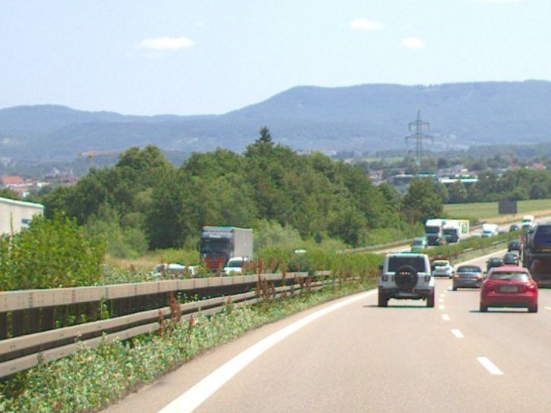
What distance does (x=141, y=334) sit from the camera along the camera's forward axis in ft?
111

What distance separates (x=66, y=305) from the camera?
91.8 ft

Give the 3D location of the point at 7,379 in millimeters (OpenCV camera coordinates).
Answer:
(-2164, 1393, 21695)

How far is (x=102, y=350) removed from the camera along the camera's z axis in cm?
2777

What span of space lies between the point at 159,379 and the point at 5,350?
920 centimetres

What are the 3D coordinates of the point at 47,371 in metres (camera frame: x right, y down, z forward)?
(-2.09, 1.50, 24.54)

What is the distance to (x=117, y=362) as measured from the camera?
27.9 metres

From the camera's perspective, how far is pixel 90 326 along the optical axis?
31.7 meters

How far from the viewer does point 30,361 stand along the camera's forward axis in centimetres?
2369

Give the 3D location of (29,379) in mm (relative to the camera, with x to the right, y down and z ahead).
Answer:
(-2406, 1688, 26286)

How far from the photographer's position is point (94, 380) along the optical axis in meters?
25.5

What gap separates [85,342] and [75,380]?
10.8ft

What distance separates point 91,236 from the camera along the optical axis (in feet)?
101

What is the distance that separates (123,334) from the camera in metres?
32.3
